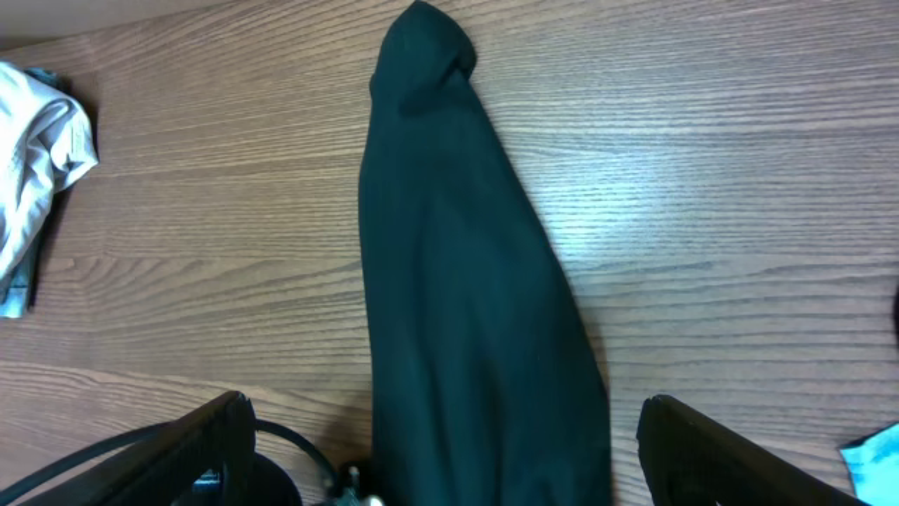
axial distance tip to the cloth @ (x=492, y=402)	19.8cm
the cloth @ (x=492, y=402) lateral offset	right by 3.5cm
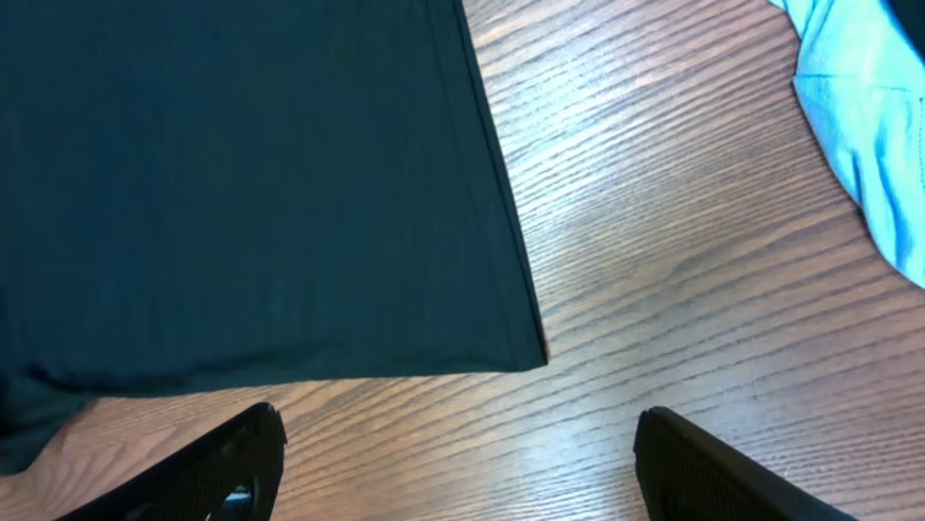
axial distance tip to the cloth @ (x=859, y=81)	14.9cm
the black garment @ (x=262, y=232) lateral offset	left by 14.2cm
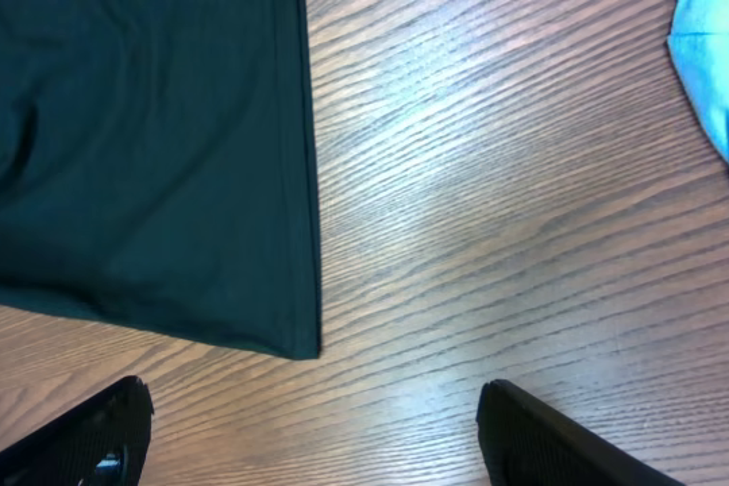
axial distance tip to the black garment @ (x=103, y=184)	25.7cm
the black garment @ (x=103, y=184) lateral offset	left by 16.7cm
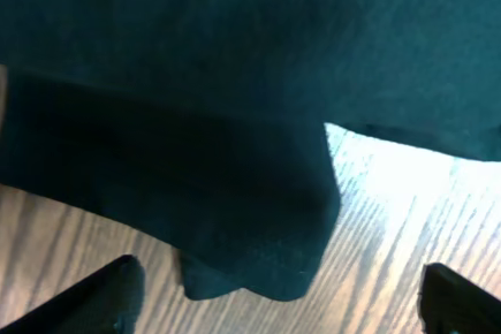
axial distance tip to the black cloth @ (x=146, y=17)	2.7cm
the black cloth @ (x=146, y=17) lateral offset	left by 3.4cm
